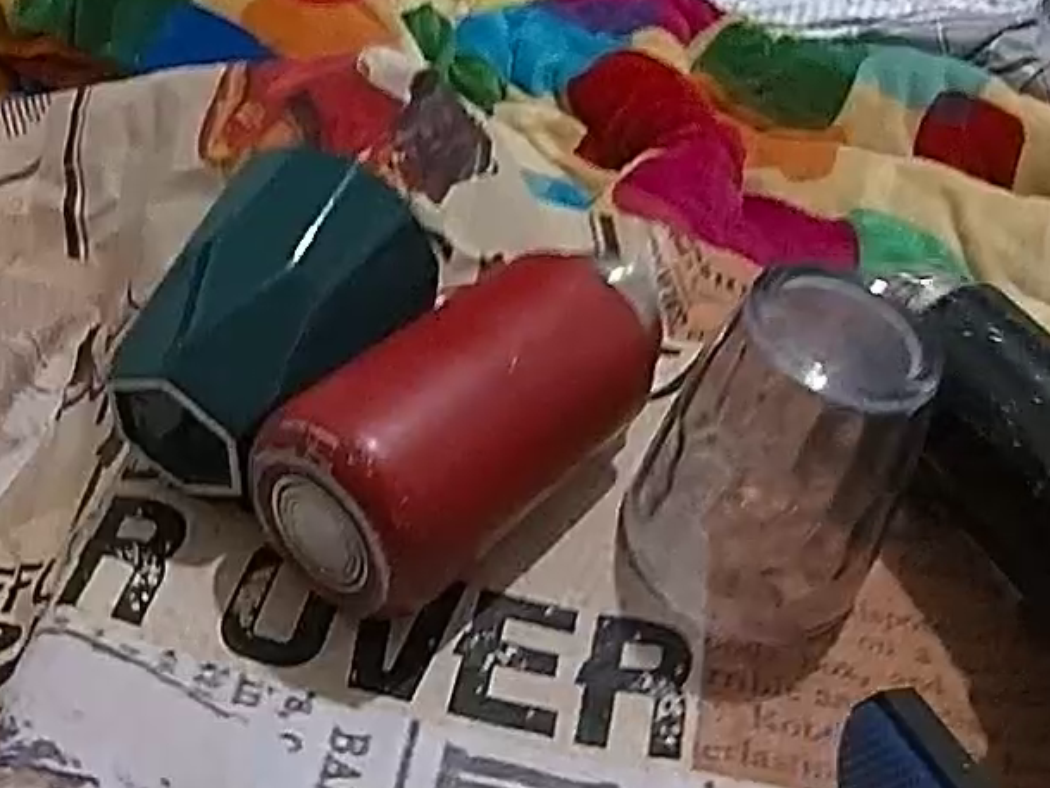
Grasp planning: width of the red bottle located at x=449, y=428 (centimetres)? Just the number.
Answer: 5.7
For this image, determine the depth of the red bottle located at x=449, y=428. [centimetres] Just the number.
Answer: 25.5
